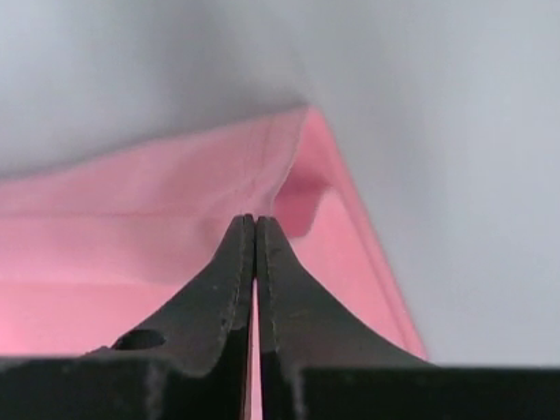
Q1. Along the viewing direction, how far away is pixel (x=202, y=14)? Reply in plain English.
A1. Looks like 22.6 cm.

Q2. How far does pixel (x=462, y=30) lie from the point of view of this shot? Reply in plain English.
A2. About 21.9 cm from the camera.

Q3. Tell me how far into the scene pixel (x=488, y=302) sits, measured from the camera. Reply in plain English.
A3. It's roughly 21.8 cm from the lens.

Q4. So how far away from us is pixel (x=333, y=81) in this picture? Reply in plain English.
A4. Roughly 22.2 cm from the viewpoint.

